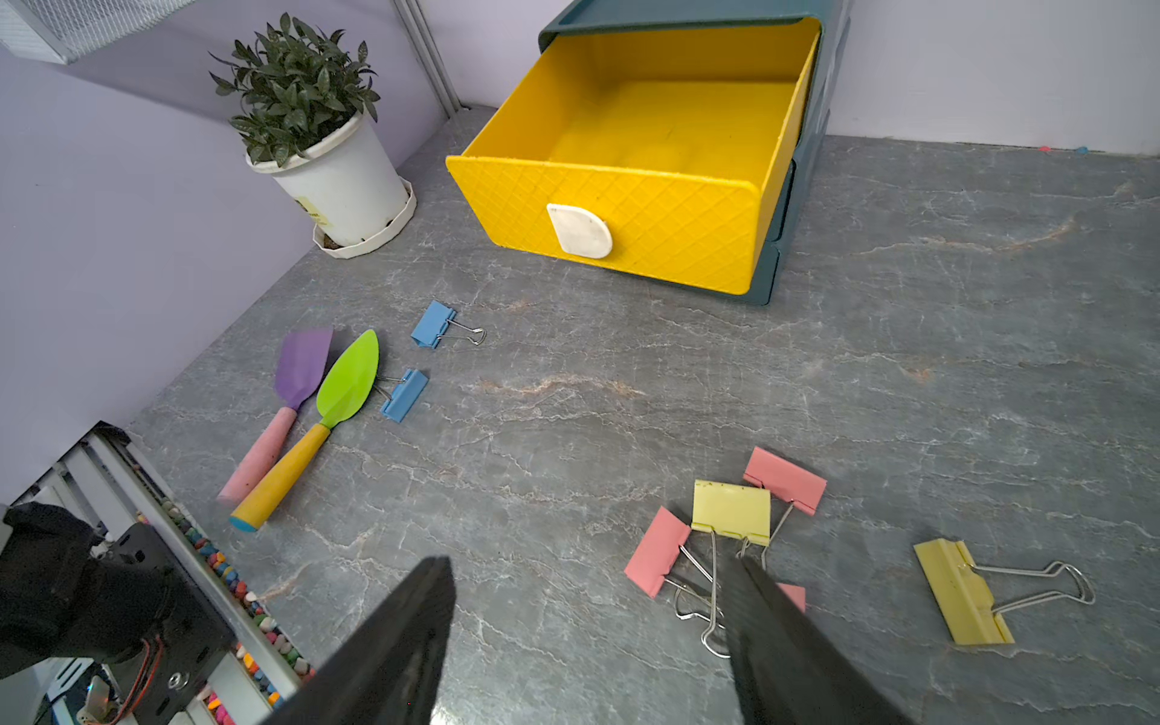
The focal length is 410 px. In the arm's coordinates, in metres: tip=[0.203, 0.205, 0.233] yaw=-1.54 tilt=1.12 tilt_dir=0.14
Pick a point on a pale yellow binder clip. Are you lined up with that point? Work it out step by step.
Pale yellow binder clip: at (964, 597)
Spot straight below the gripper: (659, 649)
Error right in the picture ≈ 0.179 m
Error up in the picture ≈ 0.022 m
Picture right, in the arm's axes = (cos(yaw), sin(yaw)) = (cos(-1.54), sin(-1.54)) = (0.031, -1.000)
Picture up, in the arm's axes = (-sin(yaw), cos(yaw)) = (1.000, 0.031)
Move = error right × picture right + error up × picture up = 0.179 × (0.031, -1.000) + 0.022 × (1.000, 0.031) = (0.028, -0.178) m
Target = tip + move = (0.203, 0.205) + (0.028, -0.178) = (0.231, 0.027) m
Distance to move = √(0.028² + (-0.178)²) = 0.180 m
Lined up (within 0.02 m)? 0.180 ≥ 0.02, so no
